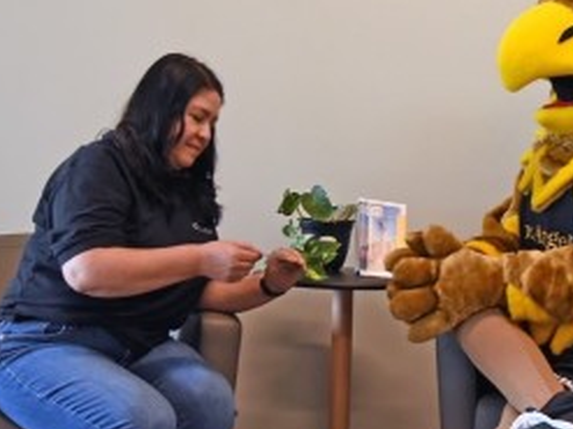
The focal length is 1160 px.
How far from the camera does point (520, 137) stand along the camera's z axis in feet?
9.99

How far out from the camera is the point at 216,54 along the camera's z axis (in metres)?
3.08

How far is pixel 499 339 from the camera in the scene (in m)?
2.27

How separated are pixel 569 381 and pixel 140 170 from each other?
0.94m

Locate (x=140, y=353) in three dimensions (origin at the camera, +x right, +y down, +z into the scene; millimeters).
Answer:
(-295, 284, 2416)

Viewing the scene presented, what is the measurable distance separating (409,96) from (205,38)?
556 mm

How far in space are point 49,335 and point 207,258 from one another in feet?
1.13

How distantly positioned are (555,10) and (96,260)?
3.57 feet

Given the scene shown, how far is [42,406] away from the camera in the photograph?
7.25 feet

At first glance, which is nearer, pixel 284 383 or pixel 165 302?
pixel 165 302

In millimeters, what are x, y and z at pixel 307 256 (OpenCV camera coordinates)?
(48, 93, 2604)

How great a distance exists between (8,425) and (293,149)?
1113 millimetres

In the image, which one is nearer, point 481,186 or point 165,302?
point 165,302

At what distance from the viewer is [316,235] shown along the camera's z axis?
8.72ft

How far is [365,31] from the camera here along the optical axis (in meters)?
3.06

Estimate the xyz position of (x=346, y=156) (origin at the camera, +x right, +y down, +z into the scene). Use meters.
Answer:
(0.16, -0.15, 3.06)

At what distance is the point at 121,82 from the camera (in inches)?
122

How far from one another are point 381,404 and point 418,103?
0.80 m

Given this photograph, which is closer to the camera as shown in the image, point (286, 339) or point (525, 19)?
point (525, 19)

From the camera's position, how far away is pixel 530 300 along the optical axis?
2279 mm

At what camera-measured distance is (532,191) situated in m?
2.56
